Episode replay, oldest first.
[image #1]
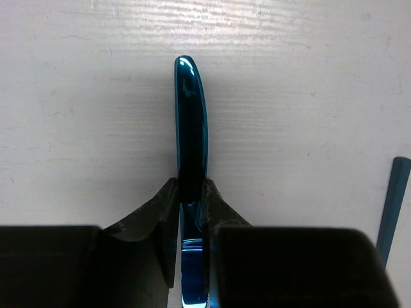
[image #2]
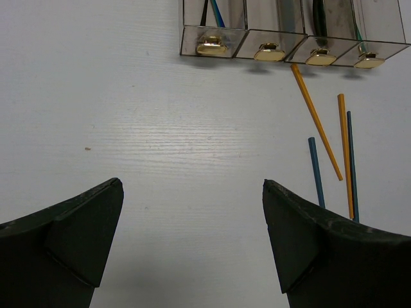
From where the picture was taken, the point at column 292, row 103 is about 14.7 inches away.
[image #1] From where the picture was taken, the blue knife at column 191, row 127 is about 5.3 inches away.
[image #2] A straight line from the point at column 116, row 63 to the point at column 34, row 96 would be 4.3 inches long.
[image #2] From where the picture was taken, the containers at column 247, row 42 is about 13.0 inches away.
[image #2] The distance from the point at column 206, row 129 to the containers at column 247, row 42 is 4.9 inches.
